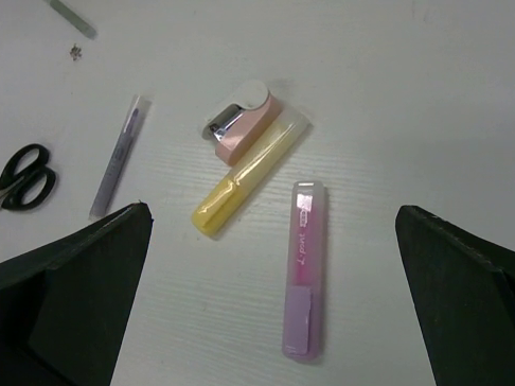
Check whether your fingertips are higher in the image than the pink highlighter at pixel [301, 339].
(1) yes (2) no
(1) yes

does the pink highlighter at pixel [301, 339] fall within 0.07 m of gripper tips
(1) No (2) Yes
(1) No

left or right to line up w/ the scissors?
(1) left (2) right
(1) left

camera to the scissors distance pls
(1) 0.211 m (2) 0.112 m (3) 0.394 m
(3) 0.394 m

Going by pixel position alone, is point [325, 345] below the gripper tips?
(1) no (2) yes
(2) yes

